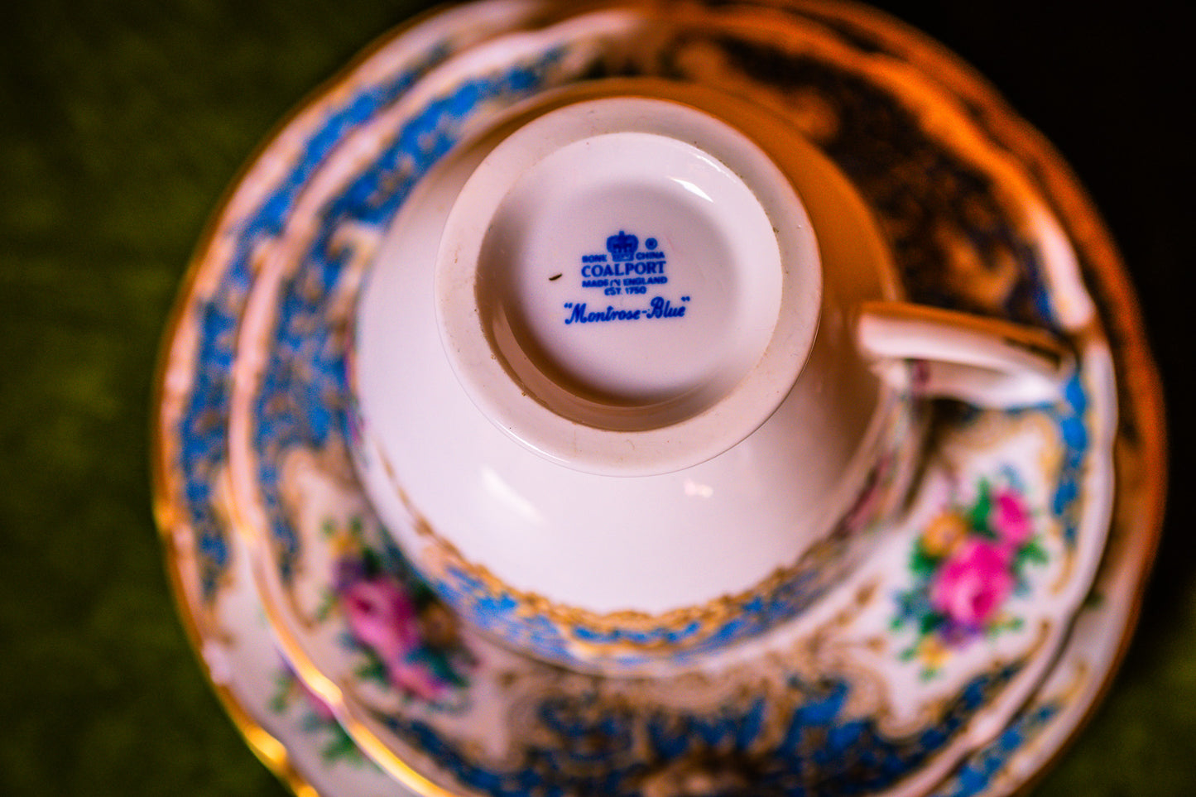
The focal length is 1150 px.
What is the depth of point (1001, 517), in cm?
22.9
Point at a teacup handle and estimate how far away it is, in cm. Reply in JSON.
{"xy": [967, 354], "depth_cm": 16.9}
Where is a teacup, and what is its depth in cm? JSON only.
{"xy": [650, 373], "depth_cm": 16.0}
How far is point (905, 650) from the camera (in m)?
0.226
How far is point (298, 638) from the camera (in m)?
0.216
